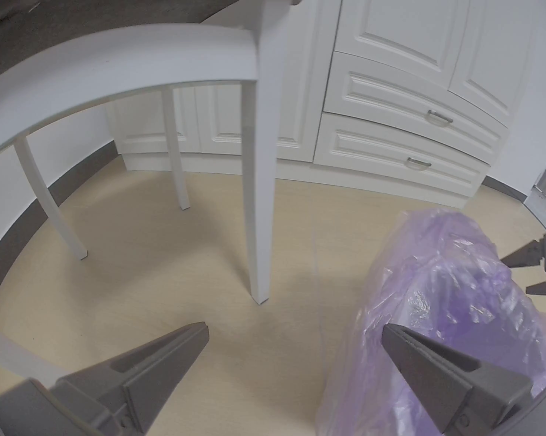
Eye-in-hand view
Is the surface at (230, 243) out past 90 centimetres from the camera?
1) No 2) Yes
1)
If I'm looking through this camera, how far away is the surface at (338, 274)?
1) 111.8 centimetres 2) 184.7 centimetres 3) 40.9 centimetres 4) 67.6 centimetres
3)
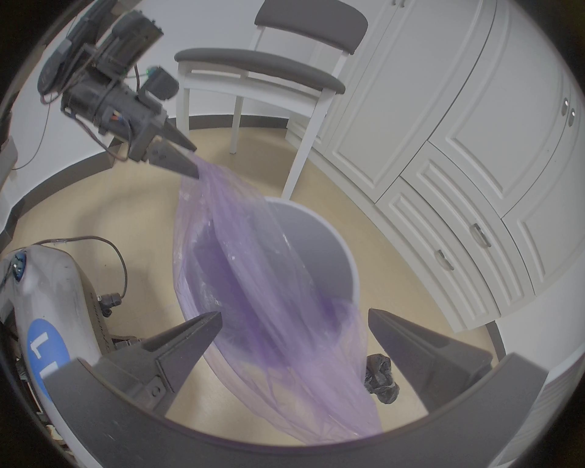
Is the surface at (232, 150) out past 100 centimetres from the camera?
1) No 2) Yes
1)
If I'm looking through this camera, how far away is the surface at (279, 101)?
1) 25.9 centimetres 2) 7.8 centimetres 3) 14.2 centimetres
1)
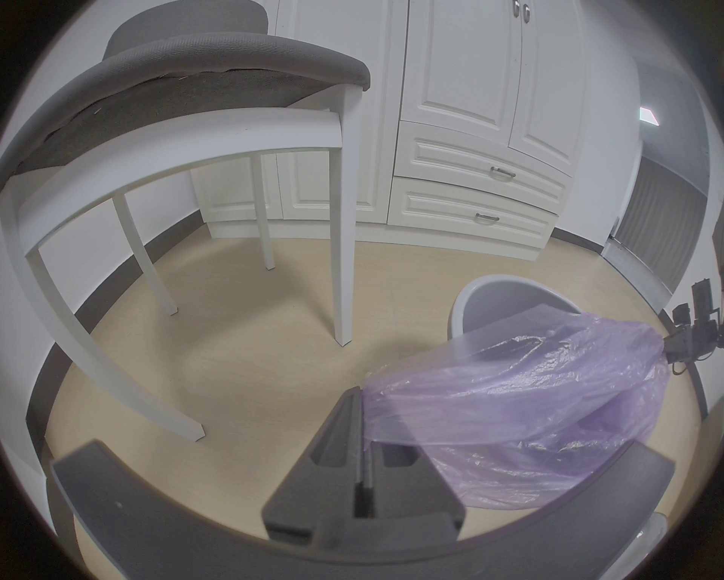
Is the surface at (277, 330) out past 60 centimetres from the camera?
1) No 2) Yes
1)
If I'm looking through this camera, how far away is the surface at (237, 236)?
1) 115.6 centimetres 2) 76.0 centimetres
2)
